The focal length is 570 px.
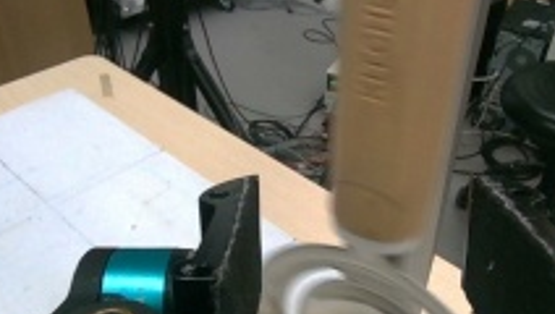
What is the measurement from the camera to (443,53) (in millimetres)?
158

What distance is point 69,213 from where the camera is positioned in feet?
1.78

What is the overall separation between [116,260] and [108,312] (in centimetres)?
1.3

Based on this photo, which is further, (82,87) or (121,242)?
(82,87)

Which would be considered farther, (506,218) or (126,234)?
(126,234)

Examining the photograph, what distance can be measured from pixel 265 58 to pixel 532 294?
2.16 meters

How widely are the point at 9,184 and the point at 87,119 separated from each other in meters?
0.13

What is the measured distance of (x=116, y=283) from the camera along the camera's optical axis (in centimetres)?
7.6

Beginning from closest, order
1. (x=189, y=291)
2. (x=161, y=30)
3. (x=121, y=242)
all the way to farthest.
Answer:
(x=189, y=291) < (x=121, y=242) < (x=161, y=30)

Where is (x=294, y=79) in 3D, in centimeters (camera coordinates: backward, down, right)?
(-206.8, -27.2, 6.4)

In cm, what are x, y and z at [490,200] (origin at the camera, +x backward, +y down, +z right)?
(-9.4, 0.7, 3.6)

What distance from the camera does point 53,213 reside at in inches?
21.35

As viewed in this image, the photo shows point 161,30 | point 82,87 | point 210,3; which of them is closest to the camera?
point 82,87

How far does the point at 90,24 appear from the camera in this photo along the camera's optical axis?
6.957ft

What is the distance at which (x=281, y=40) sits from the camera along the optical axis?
7.633 feet

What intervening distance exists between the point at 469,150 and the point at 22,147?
1.40m

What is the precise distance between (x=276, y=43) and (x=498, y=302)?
227.2cm

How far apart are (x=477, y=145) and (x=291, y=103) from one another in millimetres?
620

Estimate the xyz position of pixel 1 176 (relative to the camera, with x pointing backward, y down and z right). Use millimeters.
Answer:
(-589, 21, -279)

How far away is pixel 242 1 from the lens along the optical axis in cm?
265.4

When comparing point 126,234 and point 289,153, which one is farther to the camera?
point 289,153

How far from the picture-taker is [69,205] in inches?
21.70

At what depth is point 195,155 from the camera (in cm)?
63.4
